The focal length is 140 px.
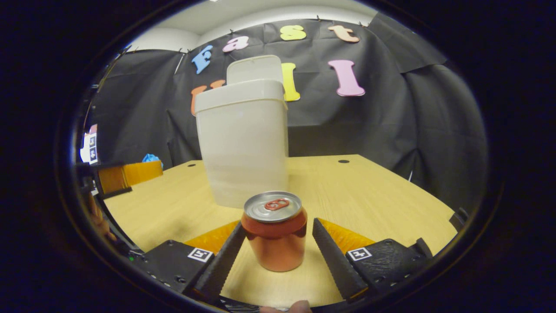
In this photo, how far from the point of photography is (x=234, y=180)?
283 millimetres

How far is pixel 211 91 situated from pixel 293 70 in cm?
65.3

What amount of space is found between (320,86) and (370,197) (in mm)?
668

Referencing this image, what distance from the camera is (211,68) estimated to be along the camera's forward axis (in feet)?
2.399

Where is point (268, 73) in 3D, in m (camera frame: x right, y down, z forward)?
(-0.037, -0.320, 0.355)

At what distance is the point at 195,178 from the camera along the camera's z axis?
1.642ft

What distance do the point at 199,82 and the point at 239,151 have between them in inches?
39.83

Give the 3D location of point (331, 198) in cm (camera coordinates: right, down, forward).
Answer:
(12.3, 9.5, 31.0)

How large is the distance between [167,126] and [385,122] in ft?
5.170

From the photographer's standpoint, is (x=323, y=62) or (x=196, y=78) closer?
(x=323, y=62)

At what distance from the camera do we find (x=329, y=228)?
0.380ft

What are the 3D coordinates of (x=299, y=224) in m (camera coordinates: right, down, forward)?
(0.018, 0.064, 0.114)

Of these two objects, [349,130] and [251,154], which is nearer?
[251,154]

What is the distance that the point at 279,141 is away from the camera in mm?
265

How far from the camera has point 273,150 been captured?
0.866 feet

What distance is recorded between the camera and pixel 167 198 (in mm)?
325

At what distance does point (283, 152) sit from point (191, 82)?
1.136m

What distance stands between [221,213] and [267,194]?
0.198 m

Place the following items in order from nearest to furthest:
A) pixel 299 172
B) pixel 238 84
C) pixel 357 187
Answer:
1. pixel 238 84
2. pixel 357 187
3. pixel 299 172

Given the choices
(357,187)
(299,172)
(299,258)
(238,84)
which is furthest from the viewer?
(299,172)

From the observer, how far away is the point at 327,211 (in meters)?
0.260

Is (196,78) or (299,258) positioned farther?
(196,78)

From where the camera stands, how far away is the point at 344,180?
40.0 centimetres
